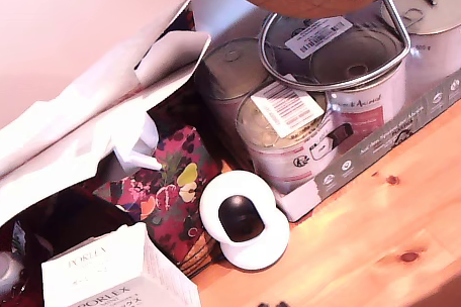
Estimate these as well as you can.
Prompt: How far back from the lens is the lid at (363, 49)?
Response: I'd estimate 19.0 in.

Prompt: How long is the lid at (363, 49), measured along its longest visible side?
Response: It's about 3.6 in long.

